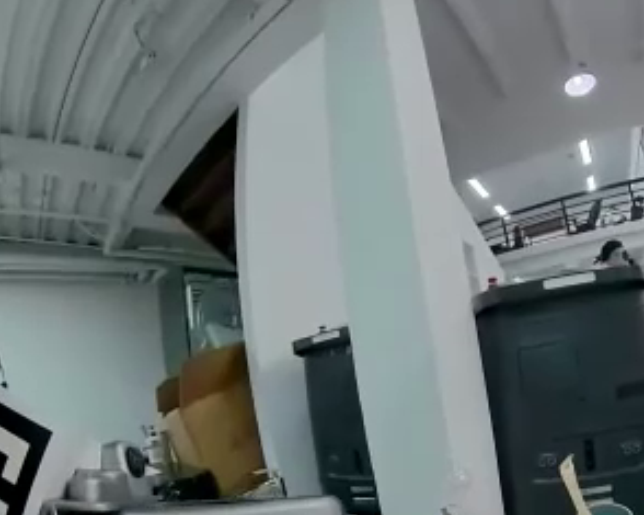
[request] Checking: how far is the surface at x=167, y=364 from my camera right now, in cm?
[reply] 230.7
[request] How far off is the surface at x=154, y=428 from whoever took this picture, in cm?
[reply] 166.0
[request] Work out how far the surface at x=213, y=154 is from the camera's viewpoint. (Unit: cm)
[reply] 235.2
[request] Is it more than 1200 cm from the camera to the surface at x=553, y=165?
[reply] no
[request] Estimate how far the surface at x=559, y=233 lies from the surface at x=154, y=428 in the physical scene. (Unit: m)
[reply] 5.992
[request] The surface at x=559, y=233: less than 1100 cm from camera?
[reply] yes
